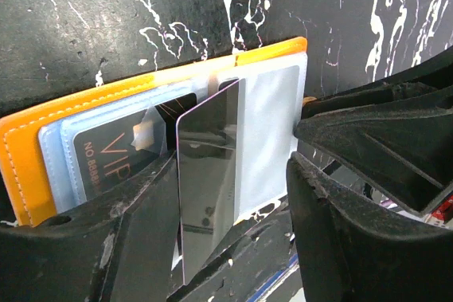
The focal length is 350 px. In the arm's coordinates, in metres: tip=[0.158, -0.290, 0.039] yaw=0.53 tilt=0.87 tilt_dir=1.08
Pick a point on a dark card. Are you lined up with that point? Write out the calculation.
Dark card: at (208, 159)
Spot straight below the gripper: (215, 145)
Gap right in the image: about -0.006 m
Gap up in the image: about -0.006 m
Image right, in the arm's axes = (cos(yaw), sin(yaw)) = (cos(0.53), sin(0.53)) = (0.863, 0.506)
Image up, in the arm's axes = (-sin(yaw), cos(yaw)) = (-0.506, 0.863)
Move = gap right * image right + gap up * image up = -0.006 * (0.863, 0.506) + (-0.006) * (-0.506, 0.863) = (-0.002, -0.008) m
New position = tip + move = (0.158, -0.290) + (-0.002, -0.008) = (0.156, -0.298) m
Length of the move = sqrt((-0.002)^2 + (-0.008)^2) = 0.008 m
Lined up (within 0.02 m)? 0.008 < 0.02, so yes
